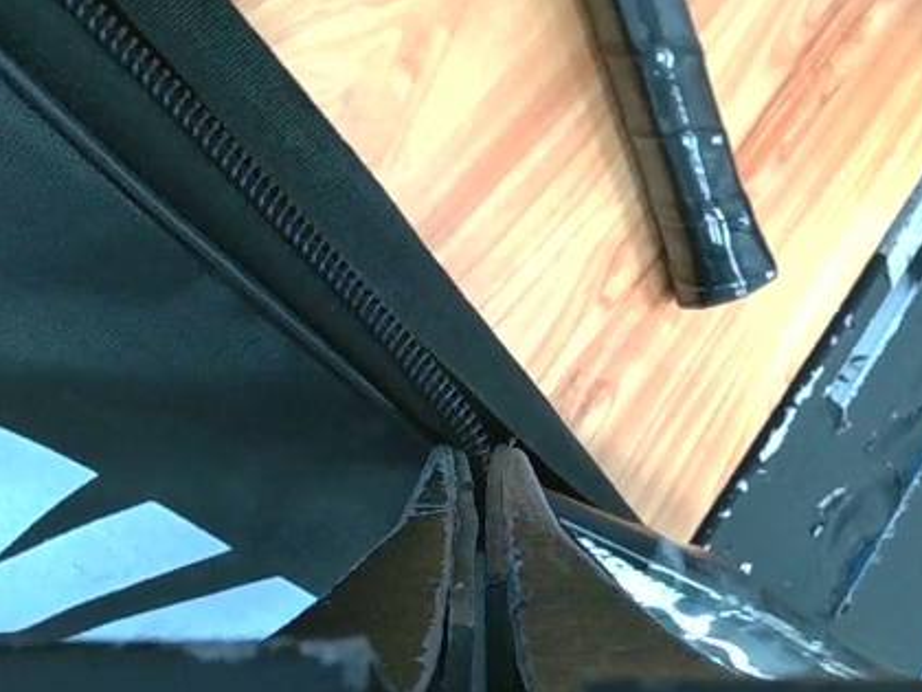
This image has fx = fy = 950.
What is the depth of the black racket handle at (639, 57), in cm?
24.9
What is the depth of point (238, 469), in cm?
20.3
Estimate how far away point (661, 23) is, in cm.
24.9
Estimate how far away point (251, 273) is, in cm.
19.3
